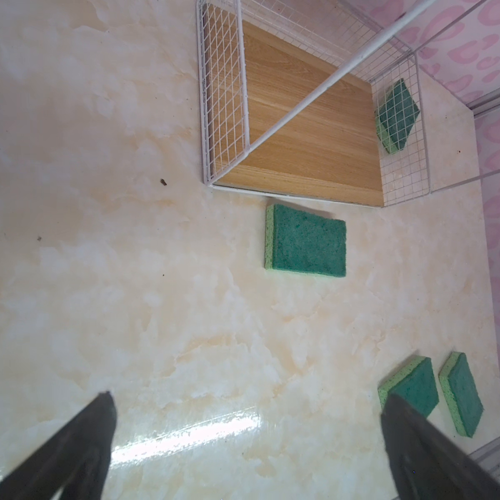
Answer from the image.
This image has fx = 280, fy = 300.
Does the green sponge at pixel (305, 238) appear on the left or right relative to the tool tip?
Right, no doubt.

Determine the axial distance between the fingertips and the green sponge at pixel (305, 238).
About 9.2 in.

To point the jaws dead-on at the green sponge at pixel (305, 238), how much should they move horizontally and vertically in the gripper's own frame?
Shift 2.6 in right and 2.0 in down.

